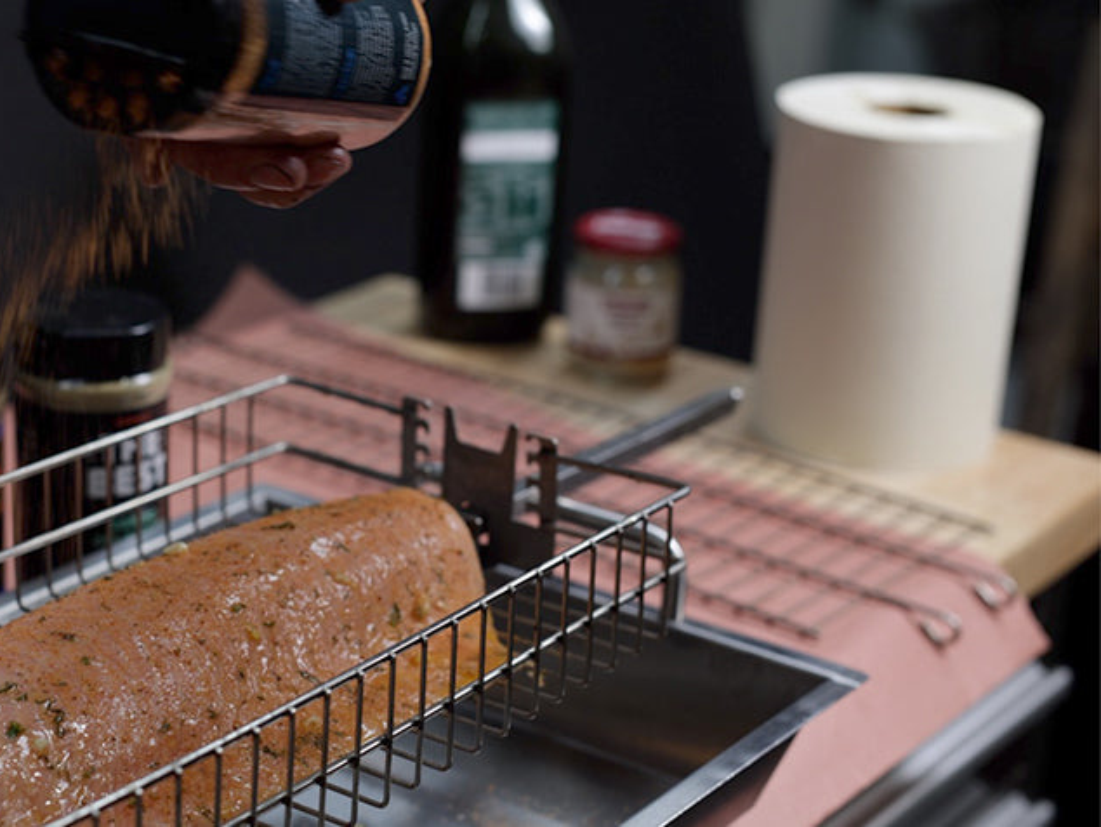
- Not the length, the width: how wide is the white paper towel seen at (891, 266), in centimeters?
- About 13.9 cm.
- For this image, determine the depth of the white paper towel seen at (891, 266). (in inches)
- About 55.4 in.
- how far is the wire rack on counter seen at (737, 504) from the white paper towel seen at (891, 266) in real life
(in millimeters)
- About 156 mm.
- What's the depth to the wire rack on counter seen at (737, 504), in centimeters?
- About 139.3 cm.
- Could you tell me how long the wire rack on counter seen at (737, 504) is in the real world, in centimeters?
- About 45.8 cm.
